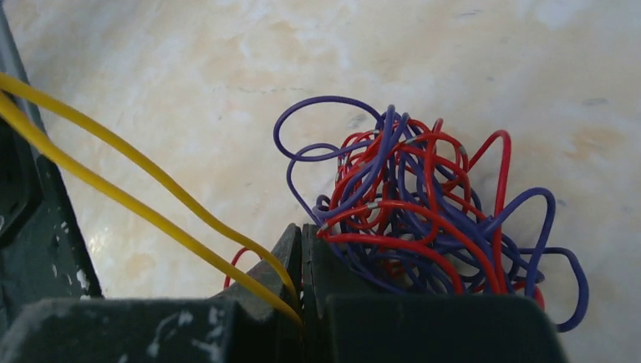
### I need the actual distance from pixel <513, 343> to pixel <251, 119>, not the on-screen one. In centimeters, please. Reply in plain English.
The distance separating pixel <513, 343> and pixel <251, 119> is roughly 17.5 centimeters.

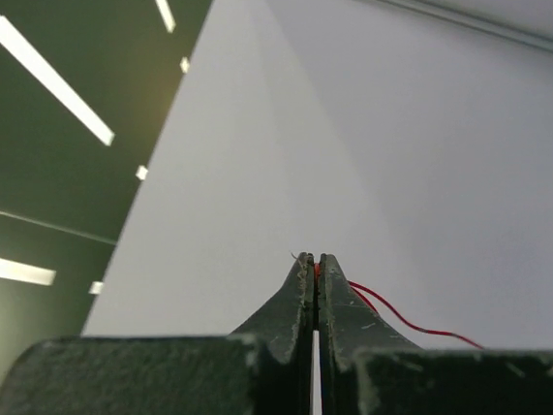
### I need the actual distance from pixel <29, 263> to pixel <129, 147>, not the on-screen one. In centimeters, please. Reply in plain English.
The distance separating pixel <29, 263> and pixel <129, 147> is roughly 86.0 centimeters.

